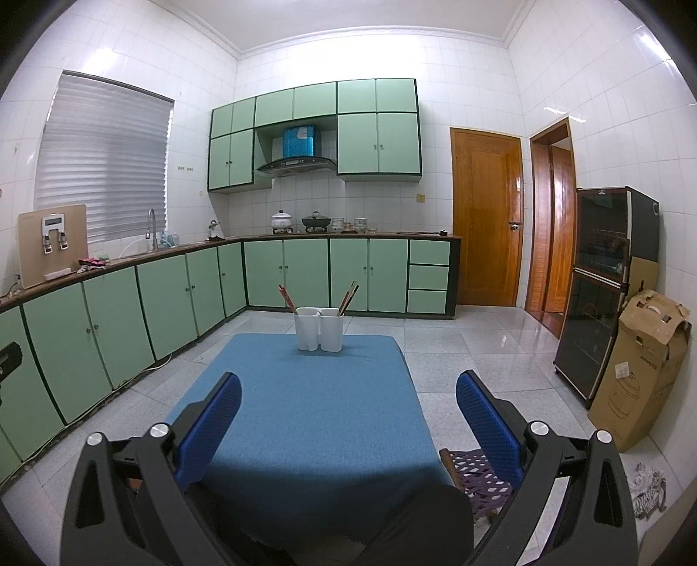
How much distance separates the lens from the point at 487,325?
2278 millimetres

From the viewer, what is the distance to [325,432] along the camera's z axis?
0.486 meters

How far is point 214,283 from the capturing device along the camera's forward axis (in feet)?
7.070

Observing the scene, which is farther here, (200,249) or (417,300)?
(417,300)

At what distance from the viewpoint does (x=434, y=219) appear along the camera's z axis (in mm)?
2708

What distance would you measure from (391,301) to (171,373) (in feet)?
6.411

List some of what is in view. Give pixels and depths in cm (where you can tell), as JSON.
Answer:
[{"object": "woven stool", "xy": [479, 479]}, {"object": "dark cabinet", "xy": [606, 288]}, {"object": "blue cloth", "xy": [305, 414], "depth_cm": 53.8}, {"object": "cardboard box", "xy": [645, 370]}, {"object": "white two-compartment utensil holder", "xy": [313, 329], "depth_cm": 80.6}]

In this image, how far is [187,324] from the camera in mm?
1808

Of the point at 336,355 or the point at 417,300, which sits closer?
the point at 336,355

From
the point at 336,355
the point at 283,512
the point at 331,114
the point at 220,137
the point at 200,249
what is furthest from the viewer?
the point at 220,137

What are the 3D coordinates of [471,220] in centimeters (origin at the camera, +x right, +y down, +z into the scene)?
(134.1, -83.6, 263.9)

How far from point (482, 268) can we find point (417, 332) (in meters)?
1.264

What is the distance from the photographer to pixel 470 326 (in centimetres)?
228.0

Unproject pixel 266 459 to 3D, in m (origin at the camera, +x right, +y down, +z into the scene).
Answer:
(-0.149, 0.296, 0.406)

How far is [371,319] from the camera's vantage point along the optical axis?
2498 mm

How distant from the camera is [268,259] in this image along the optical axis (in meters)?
2.583

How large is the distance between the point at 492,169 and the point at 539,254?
109.4cm

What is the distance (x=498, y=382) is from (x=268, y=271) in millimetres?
2251
